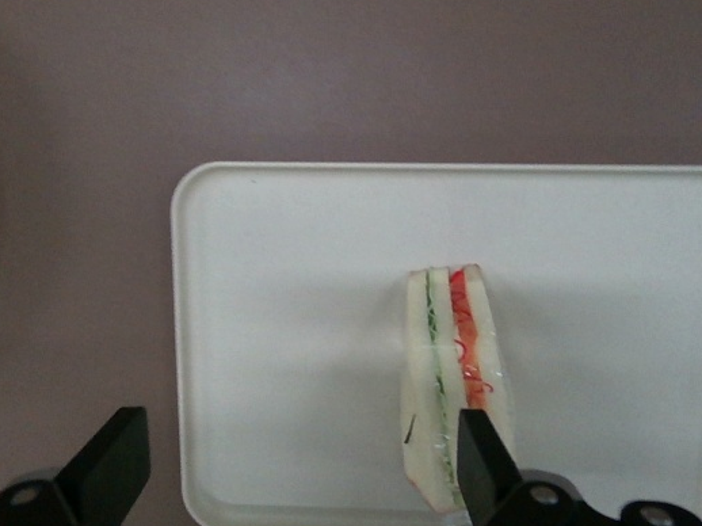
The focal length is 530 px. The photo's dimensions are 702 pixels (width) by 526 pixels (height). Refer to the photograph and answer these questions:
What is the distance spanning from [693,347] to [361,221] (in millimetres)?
237

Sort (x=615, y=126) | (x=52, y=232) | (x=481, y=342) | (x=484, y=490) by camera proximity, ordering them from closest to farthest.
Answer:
(x=484, y=490) → (x=481, y=342) → (x=615, y=126) → (x=52, y=232)

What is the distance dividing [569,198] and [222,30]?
251mm

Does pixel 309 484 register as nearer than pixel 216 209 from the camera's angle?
No

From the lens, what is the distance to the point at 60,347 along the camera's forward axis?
0.374 metres

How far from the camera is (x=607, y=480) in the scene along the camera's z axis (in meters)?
0.370

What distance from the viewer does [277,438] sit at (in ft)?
1.230

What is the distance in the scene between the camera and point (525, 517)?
3.89 inches

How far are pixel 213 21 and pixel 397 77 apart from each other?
126 mm

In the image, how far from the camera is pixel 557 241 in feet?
1.134

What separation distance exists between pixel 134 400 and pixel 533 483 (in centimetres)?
33.5

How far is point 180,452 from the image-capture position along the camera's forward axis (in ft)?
1.252

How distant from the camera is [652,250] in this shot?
1.128 feet

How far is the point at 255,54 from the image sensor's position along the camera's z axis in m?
0.337

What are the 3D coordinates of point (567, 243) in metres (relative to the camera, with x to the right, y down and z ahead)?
(0.142, -0.013, 0.346)

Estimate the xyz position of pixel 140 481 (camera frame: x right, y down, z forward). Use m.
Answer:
(-0.058, 0.060, 0.145)

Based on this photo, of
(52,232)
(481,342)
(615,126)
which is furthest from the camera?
(52,232)

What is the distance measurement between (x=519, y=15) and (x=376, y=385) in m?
0.260

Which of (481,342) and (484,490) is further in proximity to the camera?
(481,342)

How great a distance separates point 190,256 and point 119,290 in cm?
5.8

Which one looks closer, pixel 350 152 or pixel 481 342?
pixel 481 342

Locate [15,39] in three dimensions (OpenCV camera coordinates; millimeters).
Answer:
(-224, -149, 342)

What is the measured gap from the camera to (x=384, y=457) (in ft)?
1.226
